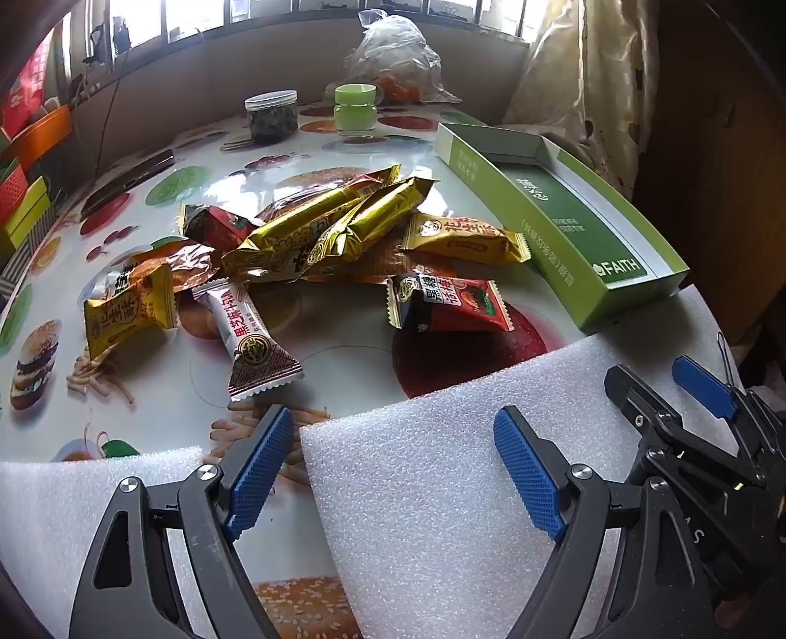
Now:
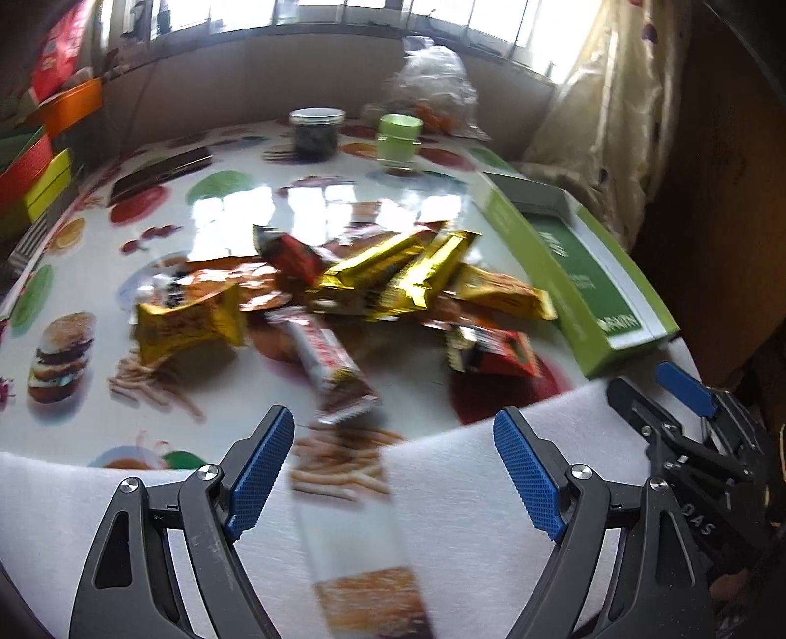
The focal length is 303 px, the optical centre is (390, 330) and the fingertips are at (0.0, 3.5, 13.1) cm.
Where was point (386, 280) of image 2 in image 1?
[317, 238]
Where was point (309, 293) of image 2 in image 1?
[227, 260]
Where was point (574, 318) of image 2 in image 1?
[559, 262]
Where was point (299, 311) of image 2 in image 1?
[222, 282]
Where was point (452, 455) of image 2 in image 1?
[390, 438]
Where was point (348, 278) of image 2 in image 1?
[271, 240]
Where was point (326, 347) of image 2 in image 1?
[241, 316]
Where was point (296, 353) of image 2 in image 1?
[217, 327]
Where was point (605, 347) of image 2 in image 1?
[601, 290]
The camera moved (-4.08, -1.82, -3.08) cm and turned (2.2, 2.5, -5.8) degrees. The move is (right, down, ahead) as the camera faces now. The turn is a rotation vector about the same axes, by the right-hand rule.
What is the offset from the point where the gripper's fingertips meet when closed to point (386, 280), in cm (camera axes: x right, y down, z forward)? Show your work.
In image 1: (317, 238)
Lens distortion: small
Without the rotation = (317, 238) rotated by (-2.2, -2.5, 5.8) degrees = (313, 242)
Disparity in x = 313 - 386 = -73 px
Pixels from centre = 313 - 390 = -77 px
Depth = (focal length * move right - pixels from centre * move ahead) / disparity = (303 * (-4.08) - (-77) * (-3.08)) / (-73) = (-1236.24 - 237.16) / (-73) = -1473.4 / (-73) = 20.2 cm
Right of the camera = (x - centre x) * depth / focal length = (386 - 390) * 20.2 / 303 = -0.3 cm
Down from the camera = (y - centre y) * depth / focal length = (280 - 330) * 20.2 / 303 = -3.3 cm
Offset = (right, down, depth) - fingertips = (-0.3, -3.3, 20.2) - (0.0, 3.5, 13.1) = (-0.3, -6.8, 7.1) cm
Between the fingers? no
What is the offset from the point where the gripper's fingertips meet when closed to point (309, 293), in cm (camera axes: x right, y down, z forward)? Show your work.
In image 1: (227, 260)
Lens distortion: too large to triangulate
Depth by eye ≈ 17.5 cm
Right of the camera ≈ -4.9 cm
Down from the camera ≈ -2.2 cm
Offset = (right, down, depth) - fingertips = (-4.9, -2.2, 17.5) - (0.0, 3.5, 13.1) = (-4.9, -5.7, 4.4) cm
Between the fingers? no
